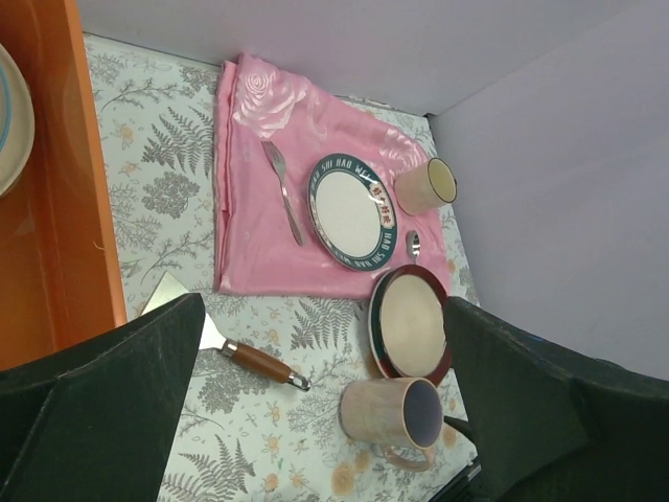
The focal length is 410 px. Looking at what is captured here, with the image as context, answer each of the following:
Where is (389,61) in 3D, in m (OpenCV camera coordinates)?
(0.110, -0.338, 0.712)

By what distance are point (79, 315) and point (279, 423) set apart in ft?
0.949

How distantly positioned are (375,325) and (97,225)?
435 millimetres

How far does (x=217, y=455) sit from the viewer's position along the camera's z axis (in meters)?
0.451

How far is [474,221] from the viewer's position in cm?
94.0

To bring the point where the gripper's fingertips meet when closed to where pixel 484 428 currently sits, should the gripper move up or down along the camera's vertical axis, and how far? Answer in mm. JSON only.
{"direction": "down", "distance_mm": 30}

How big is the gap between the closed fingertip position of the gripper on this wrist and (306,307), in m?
0.440

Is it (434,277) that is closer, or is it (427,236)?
(434,277)

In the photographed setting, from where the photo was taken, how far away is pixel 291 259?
0.576 m

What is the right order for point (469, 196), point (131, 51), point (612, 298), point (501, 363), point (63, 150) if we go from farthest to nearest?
point (469, 196)
point (612, 298)
point (131, 51)
point (63, 150)
point (501, 363)

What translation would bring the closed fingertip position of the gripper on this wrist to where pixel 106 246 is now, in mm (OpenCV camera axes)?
(-145, -24, 121)

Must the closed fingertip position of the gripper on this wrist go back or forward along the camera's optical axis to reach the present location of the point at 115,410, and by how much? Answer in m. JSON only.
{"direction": "back", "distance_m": 0.061}

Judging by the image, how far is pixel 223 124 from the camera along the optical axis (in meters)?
0.550

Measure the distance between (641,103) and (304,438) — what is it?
0.783m

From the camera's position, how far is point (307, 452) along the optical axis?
527 mm

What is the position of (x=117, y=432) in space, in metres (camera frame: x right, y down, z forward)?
(-0.046, 0.039, 0.090)

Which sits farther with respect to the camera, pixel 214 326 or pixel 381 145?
pixel 381 145

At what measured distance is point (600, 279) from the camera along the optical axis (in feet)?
2.514

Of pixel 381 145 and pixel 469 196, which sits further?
pixel 469 196

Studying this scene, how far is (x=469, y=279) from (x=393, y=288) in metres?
0.304

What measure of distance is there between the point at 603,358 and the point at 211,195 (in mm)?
769

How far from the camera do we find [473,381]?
0.393 feet

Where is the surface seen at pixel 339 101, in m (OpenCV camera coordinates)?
(0.022, -0.264, 0.708)

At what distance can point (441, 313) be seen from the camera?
0.740 meters

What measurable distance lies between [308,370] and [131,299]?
249mm

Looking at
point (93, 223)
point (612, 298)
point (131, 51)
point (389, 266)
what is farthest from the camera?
point (612, 298)

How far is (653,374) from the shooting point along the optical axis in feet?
2.358
